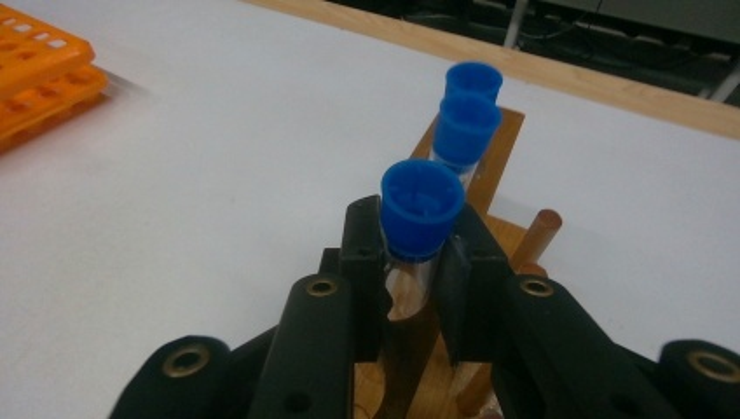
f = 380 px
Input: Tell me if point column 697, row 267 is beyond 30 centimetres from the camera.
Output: No
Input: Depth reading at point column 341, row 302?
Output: 6.6 centimetres
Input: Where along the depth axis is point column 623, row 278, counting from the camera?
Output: 20.9 centimetres
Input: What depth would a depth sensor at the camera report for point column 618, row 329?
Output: 19.0 centimetres
